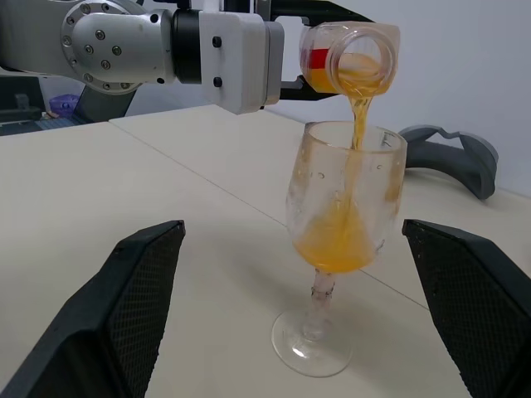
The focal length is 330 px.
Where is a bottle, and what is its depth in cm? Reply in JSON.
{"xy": [347, 58], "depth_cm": 15.9}
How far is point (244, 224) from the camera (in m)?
0.41
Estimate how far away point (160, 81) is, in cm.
22.9
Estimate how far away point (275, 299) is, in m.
0.30
